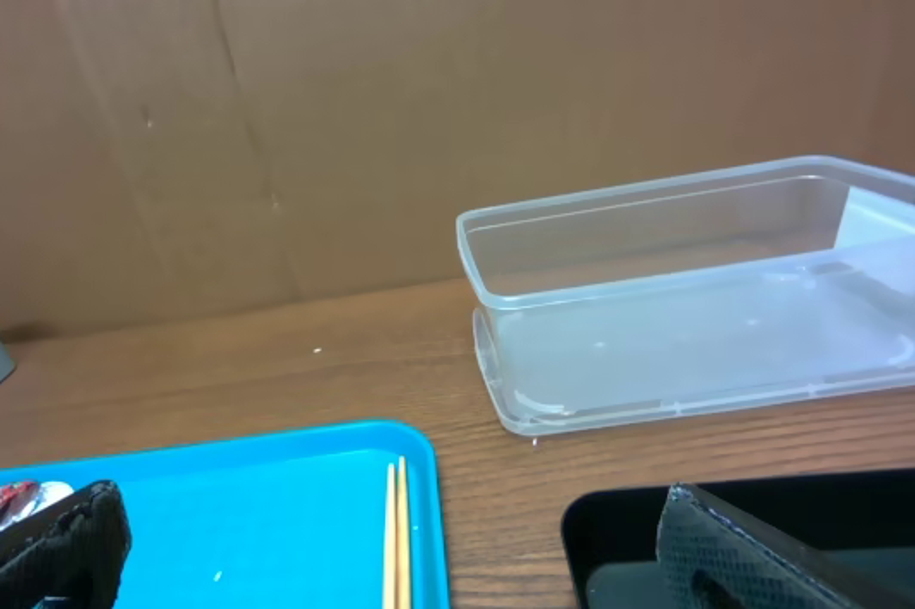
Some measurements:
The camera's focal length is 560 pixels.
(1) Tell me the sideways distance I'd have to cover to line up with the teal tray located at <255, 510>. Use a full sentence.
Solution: The lateral move that lines the hand up with the teal tray located at <255, 510> is 0.088 meters to the left.
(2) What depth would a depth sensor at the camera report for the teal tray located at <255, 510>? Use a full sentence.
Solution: As far as I can tell, the teal tray located at <255, 510> is 0.355 meters from the camera.
